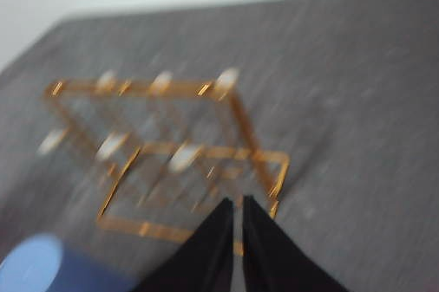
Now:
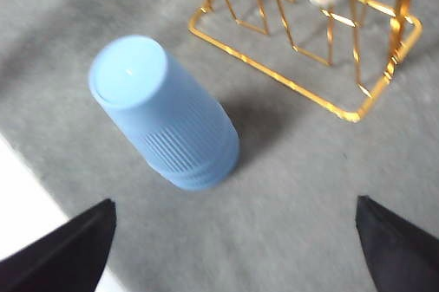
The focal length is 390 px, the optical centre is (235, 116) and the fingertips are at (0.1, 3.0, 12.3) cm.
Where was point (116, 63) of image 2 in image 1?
[14, 269]
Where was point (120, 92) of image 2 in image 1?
out of view
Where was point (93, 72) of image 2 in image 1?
out of view
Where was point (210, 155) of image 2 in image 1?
out of view
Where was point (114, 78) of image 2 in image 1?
[13, 284]
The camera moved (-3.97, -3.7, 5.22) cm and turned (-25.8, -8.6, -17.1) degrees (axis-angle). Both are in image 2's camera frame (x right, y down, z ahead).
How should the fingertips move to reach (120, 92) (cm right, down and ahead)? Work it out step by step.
In image 1: out of view, so can't triangulate
Estimated depth ≈ 25.9 cm
Right of the camera = (x - centre x) * depth / focal length = (120 - 235) * 25.9 / 390 = -7.6 cm
Down from the camera = (y - centre y) * depth / focal length = (92 - 116) * 25.9 / 390 = -1.6 cm
Offset = (right, down, depth) - fingertips = (-7.6, -1.6, 25.9) - (0.1, 3.0, 12.3) = (-7.7, -4.6, 13.6) cm
Would closing now pinch that exact spot? no
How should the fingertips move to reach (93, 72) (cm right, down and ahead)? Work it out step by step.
In image 1: out of view, so can't triangulate
Estimated depth ≈ 27.0 cm
Right of the camera = (x - centre x) * depth / focal length = (93 - 235) * 27.0 / 390 = -9.8 cm
Down from the camera = (y - centre y) * depth / focal length = (72 - 116) * 27.0 / 390 = -3.0 cm
Offset = (right, down, depth) - fingertips = (-9.8, -3.0, 27.0) - (0.1, 3.0, 12.3) = (-9.9, -6.0, 14.7) cm
Would closing now pinch that exact spot? no
